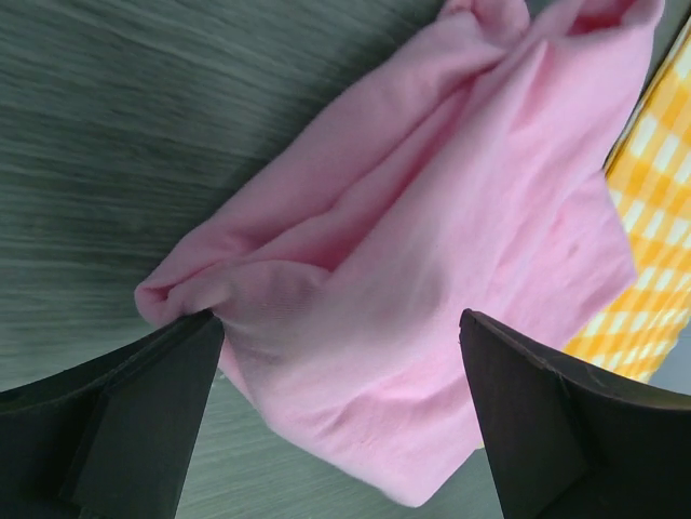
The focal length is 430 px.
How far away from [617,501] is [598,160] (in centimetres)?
18.1

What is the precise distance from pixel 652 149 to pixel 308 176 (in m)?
0.269

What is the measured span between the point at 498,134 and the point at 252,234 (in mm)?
97

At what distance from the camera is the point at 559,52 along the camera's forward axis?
0.161m

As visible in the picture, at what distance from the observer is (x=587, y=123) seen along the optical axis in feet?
0.610

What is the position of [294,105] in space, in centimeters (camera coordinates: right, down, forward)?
(-1.7, -5.1, 13.9)

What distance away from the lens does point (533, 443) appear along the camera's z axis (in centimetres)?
8.7

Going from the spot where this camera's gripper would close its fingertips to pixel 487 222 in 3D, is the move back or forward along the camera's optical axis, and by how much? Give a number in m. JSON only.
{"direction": "forward", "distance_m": 0.028}

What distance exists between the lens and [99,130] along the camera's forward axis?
11.2cm

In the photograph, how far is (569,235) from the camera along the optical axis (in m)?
0.233

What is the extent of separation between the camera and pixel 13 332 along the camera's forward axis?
123 millimetres

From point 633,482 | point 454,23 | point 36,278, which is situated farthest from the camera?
point 454,23

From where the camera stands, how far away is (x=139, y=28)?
10.7 centimetres

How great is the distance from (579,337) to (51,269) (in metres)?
0.393

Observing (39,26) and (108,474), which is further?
(39,26)

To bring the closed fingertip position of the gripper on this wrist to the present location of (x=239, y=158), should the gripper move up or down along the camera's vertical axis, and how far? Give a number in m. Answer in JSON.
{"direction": "up", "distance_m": 0.052}

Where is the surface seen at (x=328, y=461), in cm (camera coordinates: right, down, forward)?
(-0.8, 9.0, 19.2)

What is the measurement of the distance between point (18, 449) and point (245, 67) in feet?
0.358

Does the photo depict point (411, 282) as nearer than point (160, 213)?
No

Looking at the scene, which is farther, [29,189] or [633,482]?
[29,189]

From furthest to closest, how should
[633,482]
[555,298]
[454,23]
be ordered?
[555,298], [454,23], [633,482]

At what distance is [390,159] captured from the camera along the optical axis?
15.2cm

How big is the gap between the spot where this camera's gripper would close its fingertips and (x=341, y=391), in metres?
0.036

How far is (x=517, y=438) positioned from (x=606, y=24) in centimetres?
17.1

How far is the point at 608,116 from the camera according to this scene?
0.620 ft

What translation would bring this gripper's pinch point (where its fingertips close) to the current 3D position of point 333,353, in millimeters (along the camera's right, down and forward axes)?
(-1, 14, 2)

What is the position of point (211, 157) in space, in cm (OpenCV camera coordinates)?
(-4.2, -3.3, 13.2)
